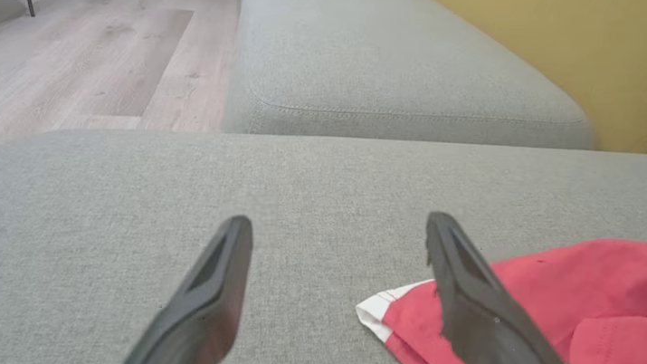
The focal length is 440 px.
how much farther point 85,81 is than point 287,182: 1.027 meters.
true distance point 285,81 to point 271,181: 0.302 meters.
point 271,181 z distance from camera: 0.353 meters.
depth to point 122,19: 1.982 meters.
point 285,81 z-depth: 0.620 meters.
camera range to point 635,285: 0.234 meters.
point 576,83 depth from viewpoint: 0.764 meters.
